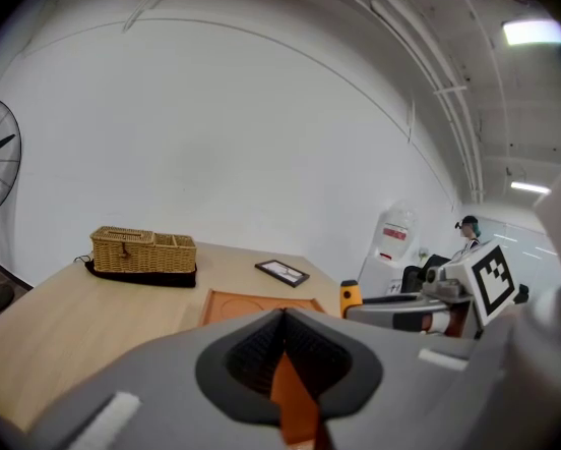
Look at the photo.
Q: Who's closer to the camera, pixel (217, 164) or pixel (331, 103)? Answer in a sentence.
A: Pixel (217, 164) is closer to the camera.
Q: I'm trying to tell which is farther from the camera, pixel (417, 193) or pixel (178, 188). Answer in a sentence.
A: The farther one is pixel (417, 193).
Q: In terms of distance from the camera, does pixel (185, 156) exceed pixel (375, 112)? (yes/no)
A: No
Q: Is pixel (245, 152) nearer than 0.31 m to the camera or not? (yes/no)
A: No
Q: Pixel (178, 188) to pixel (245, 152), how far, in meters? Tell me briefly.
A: approx 0.388 m
